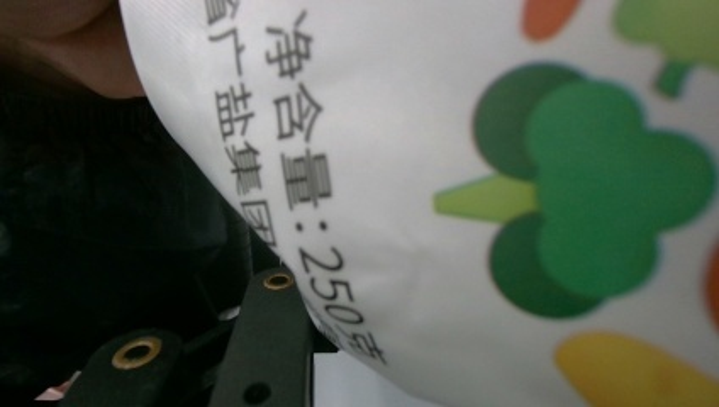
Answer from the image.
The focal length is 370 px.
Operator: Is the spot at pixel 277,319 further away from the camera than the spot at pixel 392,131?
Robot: Yes.
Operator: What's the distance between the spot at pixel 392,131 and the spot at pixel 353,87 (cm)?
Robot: Around 0.9 centimeters.
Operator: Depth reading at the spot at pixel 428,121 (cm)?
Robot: Around 5.2 centimeters.
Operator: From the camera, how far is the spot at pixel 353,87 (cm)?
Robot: Around 5.6 centimeters.
